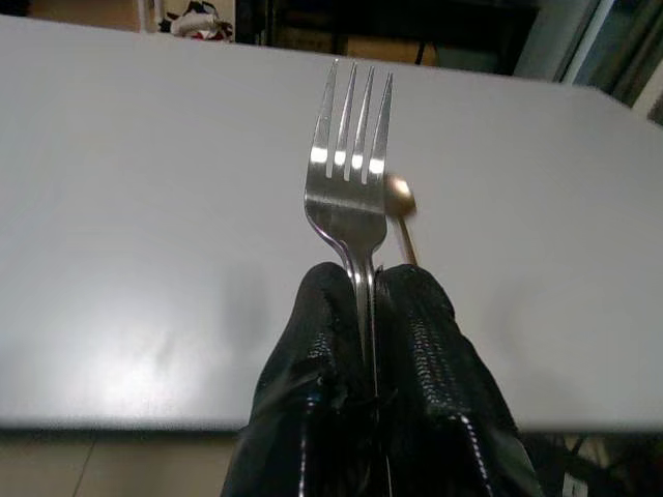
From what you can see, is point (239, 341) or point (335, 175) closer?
point (335, 175)

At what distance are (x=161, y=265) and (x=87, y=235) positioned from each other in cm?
6.1

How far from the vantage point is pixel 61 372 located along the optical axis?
0.217 m

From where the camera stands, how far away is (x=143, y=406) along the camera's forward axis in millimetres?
209

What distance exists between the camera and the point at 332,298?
0.259ft

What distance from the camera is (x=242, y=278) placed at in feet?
0.921

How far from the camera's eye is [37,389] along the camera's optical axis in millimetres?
209

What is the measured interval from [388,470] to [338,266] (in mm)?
41

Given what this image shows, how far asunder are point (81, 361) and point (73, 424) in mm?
34

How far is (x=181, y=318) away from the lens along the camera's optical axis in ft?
0.822

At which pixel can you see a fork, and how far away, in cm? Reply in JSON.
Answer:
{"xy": [351, 176], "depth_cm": 12.9}

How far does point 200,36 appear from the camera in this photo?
1.661m

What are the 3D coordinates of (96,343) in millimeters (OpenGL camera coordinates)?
(-129, -54, -231)

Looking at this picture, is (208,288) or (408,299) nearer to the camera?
(408,299)

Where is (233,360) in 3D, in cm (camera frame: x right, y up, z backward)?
(-5.4, -6.5, -23.3)

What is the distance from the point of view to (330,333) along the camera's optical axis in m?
0.069

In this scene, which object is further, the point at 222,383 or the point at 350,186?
the point at 222,383

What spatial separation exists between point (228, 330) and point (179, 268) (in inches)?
2.48

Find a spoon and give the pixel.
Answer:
[399, 207]
